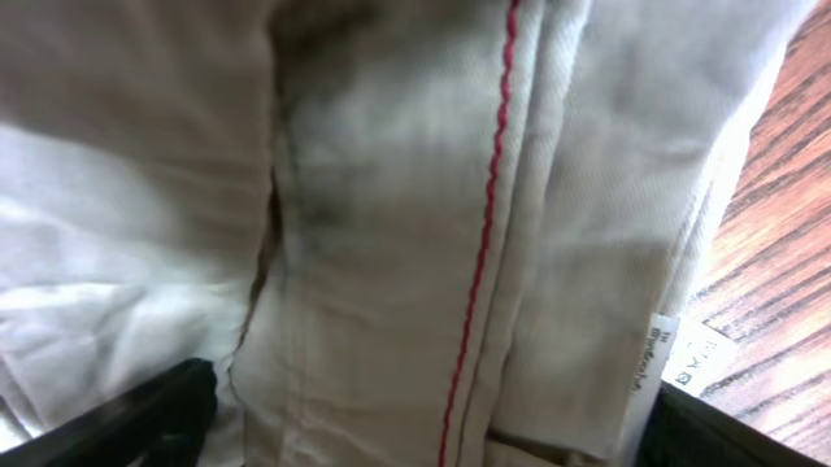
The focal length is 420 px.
Give the lateral move that would center the gripper on the white label at (705, 349). Report lengths in millimeters.
64mm to the right, more or less.
